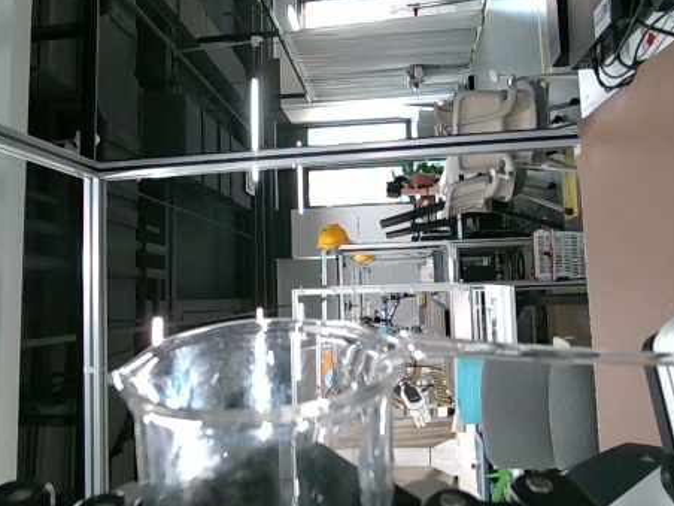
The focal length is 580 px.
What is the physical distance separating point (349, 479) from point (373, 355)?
27 millimetres

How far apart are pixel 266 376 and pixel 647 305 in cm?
100.3

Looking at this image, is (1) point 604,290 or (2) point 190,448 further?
(1) point 604,290

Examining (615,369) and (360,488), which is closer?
(360,488)

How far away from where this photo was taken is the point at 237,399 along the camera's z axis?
13.2 centimetres

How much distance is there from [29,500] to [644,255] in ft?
3.410

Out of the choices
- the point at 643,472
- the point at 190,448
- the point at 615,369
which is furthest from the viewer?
the point at 615,369

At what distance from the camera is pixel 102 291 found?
4.473ft

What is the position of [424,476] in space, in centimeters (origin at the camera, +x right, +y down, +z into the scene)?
(1.9, 4.9, 12.7)

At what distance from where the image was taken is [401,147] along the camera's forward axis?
131.8 centimetres

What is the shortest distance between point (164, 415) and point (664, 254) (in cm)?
97.1

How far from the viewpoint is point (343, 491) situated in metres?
0.104

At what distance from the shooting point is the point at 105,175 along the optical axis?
4.440ft

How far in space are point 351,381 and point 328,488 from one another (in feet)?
0.098

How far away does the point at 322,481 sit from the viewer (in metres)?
0.101

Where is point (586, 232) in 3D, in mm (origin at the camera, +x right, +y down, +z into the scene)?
(549, -47, 1271)

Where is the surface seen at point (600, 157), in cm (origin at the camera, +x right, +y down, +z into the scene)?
(53.1, -19.3, 115.9)

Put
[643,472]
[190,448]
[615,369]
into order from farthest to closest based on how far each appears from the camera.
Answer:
[615,369] > [643,472] > [190,448]

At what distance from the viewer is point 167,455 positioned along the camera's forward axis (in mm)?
100

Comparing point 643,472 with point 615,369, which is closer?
point 643,472

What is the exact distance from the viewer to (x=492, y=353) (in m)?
0.282

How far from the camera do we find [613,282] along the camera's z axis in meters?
1.126
